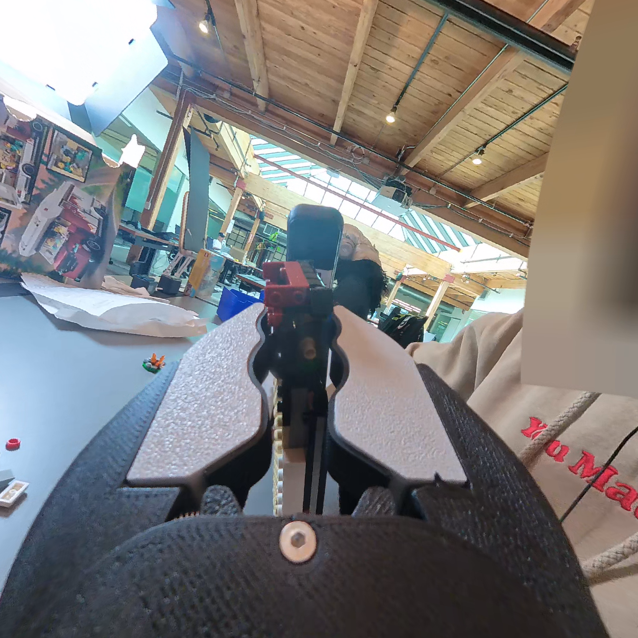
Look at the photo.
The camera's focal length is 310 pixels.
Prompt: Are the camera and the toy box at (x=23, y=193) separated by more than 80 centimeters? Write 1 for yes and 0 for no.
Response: 0

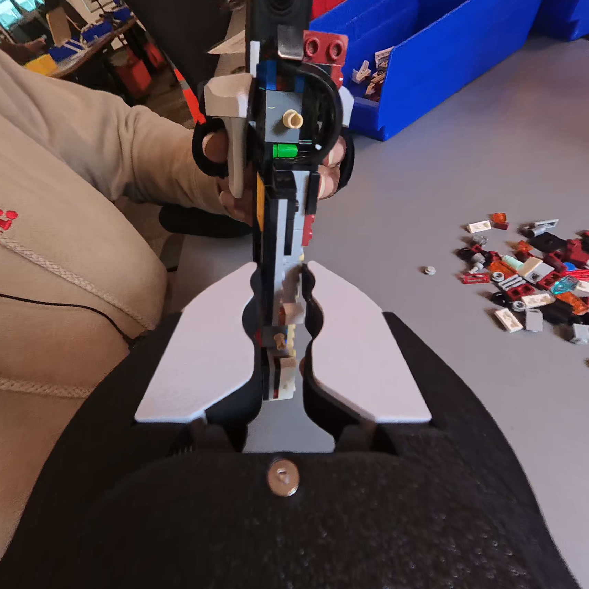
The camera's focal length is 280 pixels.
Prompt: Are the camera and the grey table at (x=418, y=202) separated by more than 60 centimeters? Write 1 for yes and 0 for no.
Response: 0

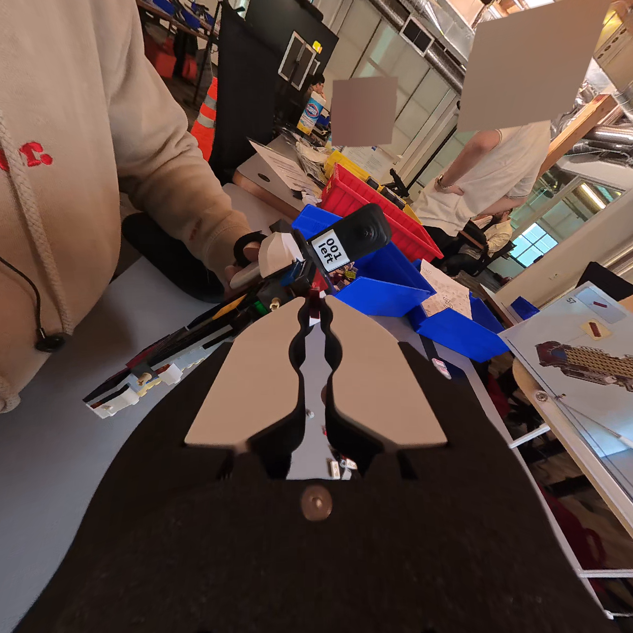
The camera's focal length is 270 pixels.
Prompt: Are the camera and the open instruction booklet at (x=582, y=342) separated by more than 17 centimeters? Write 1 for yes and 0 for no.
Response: 1

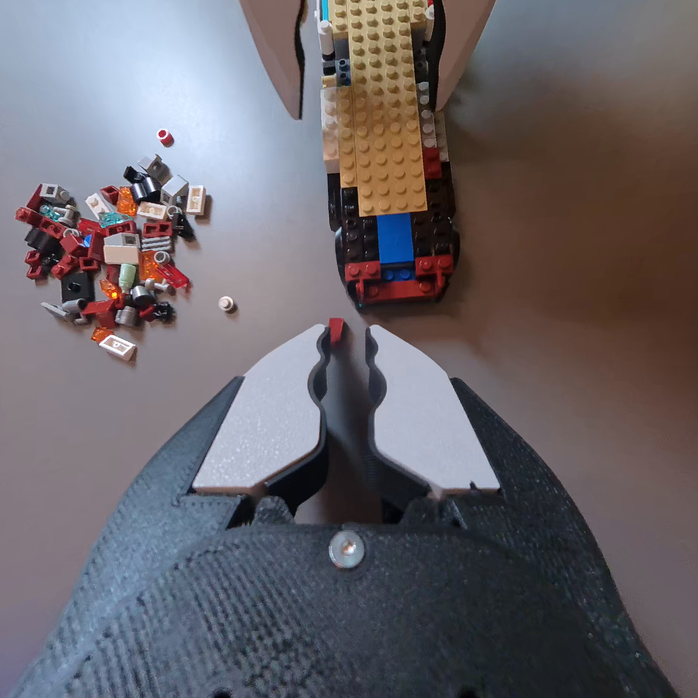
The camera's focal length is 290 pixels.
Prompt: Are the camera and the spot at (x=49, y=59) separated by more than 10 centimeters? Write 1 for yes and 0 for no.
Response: 1

